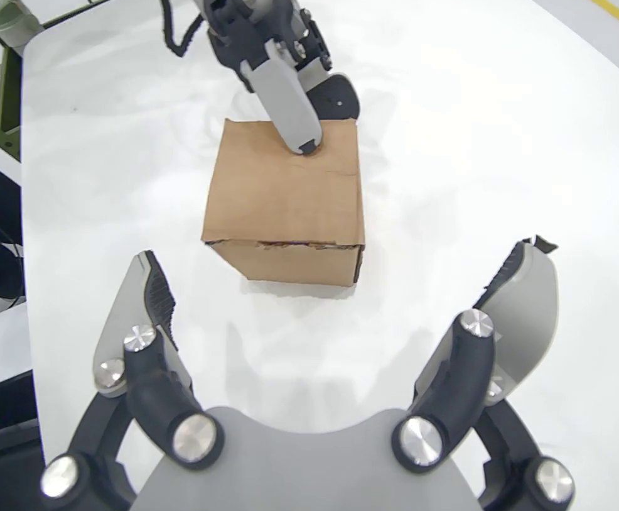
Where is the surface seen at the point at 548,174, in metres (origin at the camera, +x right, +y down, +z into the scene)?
(0.201, -0.068, 0.237)

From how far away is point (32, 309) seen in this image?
0.824ft

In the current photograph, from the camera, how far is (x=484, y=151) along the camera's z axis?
250 mm

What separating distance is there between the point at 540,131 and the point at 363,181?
0.171 metres

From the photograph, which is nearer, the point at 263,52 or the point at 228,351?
the point at 263,52

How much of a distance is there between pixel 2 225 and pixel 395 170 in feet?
3.203

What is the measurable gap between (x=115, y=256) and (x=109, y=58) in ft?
0.866

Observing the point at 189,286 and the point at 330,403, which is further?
the point at 189,286

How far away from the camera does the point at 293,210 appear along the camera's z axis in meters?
0.157

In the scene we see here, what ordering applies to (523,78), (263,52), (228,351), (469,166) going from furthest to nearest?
1. (523,78)
2. (469,166)
3. (228,351)
4. (263,52)

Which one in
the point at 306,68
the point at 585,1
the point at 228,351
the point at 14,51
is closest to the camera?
the point at 306,68

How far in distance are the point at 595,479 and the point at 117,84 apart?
1.763 feet

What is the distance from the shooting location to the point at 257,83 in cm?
15.6

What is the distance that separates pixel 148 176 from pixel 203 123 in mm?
74

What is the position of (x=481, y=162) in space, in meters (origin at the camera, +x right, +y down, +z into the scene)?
(0.147, -0.079, 0.247)

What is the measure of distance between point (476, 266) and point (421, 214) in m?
0.057

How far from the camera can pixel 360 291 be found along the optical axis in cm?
22.5

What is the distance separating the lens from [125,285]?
99 mm

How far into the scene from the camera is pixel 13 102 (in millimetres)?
536

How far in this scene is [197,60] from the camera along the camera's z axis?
32.4 cm

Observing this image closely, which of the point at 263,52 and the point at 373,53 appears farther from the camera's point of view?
the point at 373,53

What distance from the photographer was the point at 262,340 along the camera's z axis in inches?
8.78

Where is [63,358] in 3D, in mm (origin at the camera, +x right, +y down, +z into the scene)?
(-189, 79, 235)
